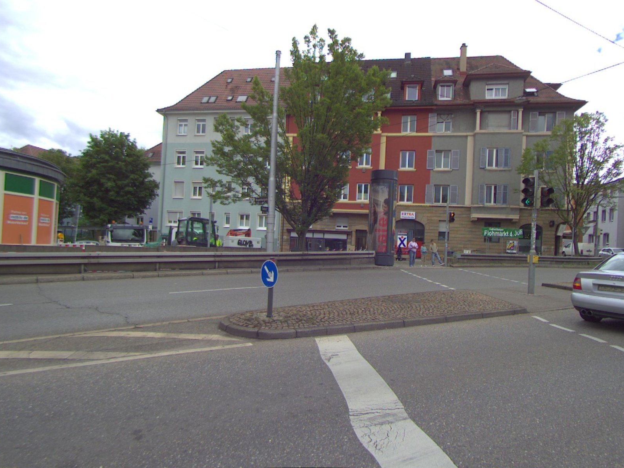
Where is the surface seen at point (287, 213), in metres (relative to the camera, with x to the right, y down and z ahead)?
(-1.15, -0.95, 18.33)

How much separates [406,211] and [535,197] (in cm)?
2634

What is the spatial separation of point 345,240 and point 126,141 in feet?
90.5

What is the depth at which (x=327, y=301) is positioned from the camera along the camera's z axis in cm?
729

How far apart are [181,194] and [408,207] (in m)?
24.1

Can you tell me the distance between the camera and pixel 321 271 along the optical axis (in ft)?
48.8

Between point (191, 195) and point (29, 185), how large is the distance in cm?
2925

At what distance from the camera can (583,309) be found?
6.56 m

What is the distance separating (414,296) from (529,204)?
507 centimetres

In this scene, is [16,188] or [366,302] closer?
[366,302]

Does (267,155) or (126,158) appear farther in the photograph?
(126,158)

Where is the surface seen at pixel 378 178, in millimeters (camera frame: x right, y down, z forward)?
(3433, -2769, 19941)

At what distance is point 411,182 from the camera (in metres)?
37.4

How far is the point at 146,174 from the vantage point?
53931mm

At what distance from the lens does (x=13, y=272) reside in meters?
10.1

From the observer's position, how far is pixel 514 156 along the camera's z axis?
3497 cm

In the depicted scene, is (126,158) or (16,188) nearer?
(16,188)

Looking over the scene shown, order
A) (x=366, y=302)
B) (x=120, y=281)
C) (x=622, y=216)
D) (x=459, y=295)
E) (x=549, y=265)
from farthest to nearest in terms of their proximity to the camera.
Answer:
(x=622, y=216) > (x=549, y=265) > (x=120, y=281) > (x=459, y=295) > (x=366, y=302)

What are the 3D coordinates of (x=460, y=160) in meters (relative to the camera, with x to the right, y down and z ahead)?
(14.04, -6.74, 36.59)

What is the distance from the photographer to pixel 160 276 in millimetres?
11432

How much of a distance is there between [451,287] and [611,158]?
26.0m

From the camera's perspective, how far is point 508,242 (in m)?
35.2

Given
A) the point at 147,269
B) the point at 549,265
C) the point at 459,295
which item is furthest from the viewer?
the point at 549,265
